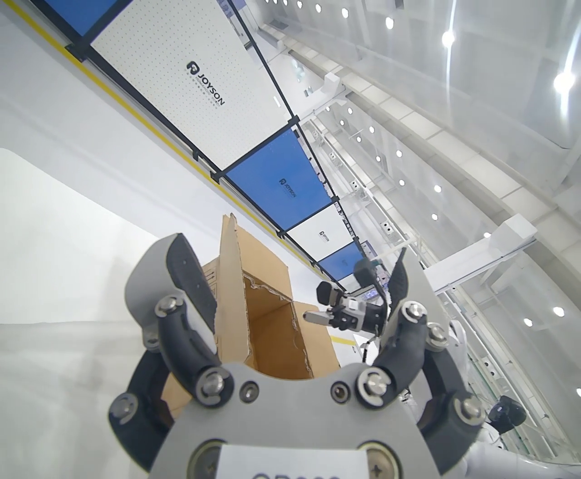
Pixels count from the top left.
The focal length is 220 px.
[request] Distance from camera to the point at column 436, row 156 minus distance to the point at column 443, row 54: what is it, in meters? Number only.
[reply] 1.70
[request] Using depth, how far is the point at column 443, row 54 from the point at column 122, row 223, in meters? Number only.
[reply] 9.19
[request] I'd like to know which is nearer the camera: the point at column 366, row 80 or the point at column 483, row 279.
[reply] point at column 483, row 279
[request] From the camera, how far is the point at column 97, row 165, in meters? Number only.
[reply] 1.14
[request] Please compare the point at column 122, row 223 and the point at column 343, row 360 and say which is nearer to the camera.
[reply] point at column 122, row 223
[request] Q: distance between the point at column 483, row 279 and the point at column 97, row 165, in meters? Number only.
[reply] 10.55
